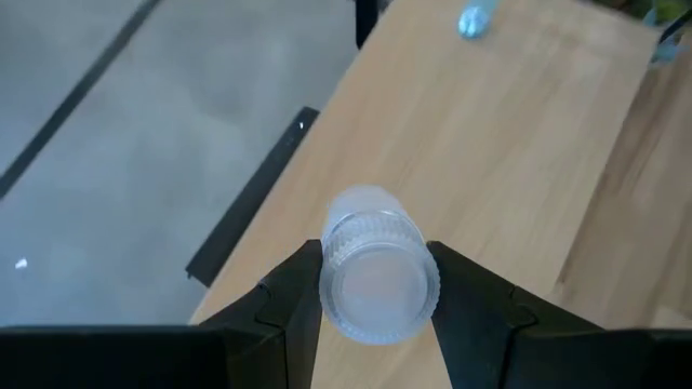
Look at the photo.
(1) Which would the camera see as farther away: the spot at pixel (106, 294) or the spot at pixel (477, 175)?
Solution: The spot at pixel (106, 294)
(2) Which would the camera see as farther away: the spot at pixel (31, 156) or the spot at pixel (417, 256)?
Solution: The spot at pixel (31, 156)
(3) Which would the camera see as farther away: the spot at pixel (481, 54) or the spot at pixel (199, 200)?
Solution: The spot at pixel (199, 200)
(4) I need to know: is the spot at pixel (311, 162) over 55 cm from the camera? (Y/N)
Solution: N
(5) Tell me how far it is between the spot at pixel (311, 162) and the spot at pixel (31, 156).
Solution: Roughly 165.2 cm
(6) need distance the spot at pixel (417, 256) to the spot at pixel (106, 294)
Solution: Roughly 144.2 cm
